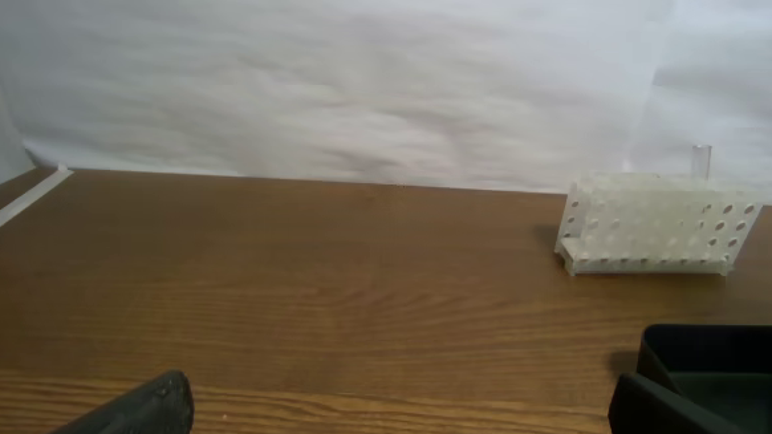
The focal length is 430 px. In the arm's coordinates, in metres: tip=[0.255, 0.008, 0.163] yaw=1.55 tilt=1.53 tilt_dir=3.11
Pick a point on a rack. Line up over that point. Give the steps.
Rack: at (653, 226)
Where the gripper would land: below the image
Offset right in the image ≈ 0.245 m
Offset up in the image ≈ 0.335 m
Image right, in the arm's axes = (cos(yaw), sin(yaw)) = (cos(1.55), sin(1.55)) = (0.021, 1.000)
Image up, in the arm's axes = (-sin(yaw), cos(yaw)) = (-1.000, 0.021)
Move = offset right × image right + offset up × image up = 0.245 × (0.021, 1.000) + 0.335 × (-1.000, 0.021) = (-0.330, 0.252) m
New position = tip + move = (0.255, 0.008) + (-0.330, 0.252) = (-0.075, 0.260) m
Length of the move = √((-0.330)² + 0.252²) = 0.415 m
Lined up to begin with (within 0.02 m)? 0.415 ≥ 0.02, so no
